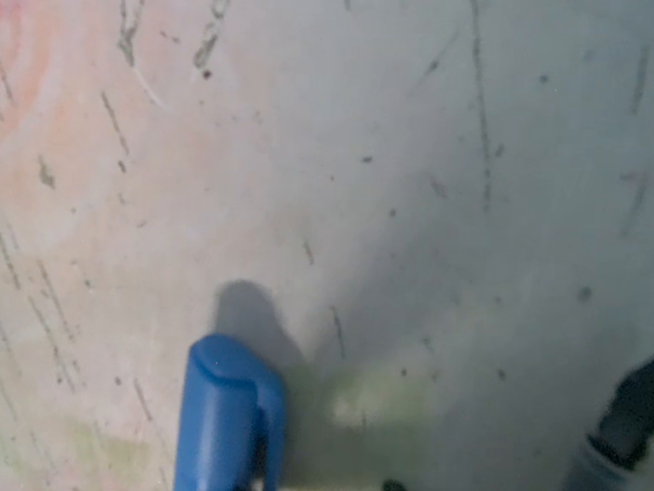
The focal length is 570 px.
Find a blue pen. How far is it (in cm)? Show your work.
Location: (230, 435)
Edges: (175, 478), (276, 487)
Size in pixels = sqrt((276 - 175)^2 + (487 - 478)^2) = 101 px
Physical size ≈ 1.7 cm
Distance = focal length * physical size / size in pixels = 570 * 1.7 / 101 = 9.6 cm
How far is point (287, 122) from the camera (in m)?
0.09
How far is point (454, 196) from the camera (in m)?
0.08
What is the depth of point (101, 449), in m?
0.12
